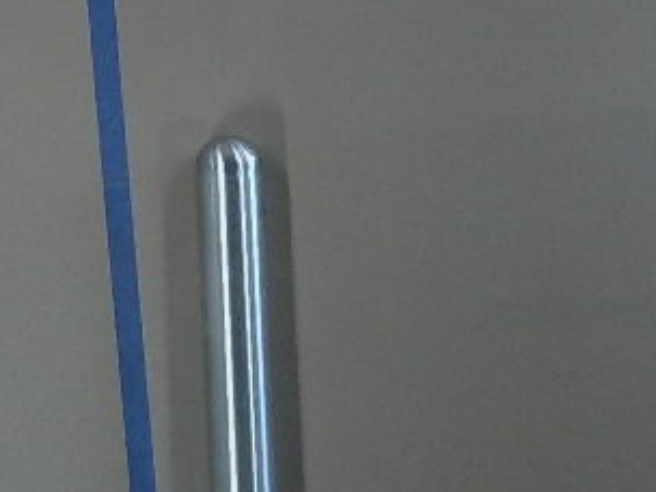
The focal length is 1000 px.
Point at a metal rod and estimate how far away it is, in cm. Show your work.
Pixel: (229, 169)
Opposite edges: (209, 376), (267, 373)
Size in pixels = √((267 − 209)² + (376 − 373)²) = 58 px
True size ≈ 2.1 cm
Distance from the camera = focal length × true size / size in pixels = 1000 × 2.1 / 58 = 36.2 cm
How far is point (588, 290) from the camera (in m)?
0.382
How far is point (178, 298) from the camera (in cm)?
37.4
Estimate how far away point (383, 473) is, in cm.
38.2
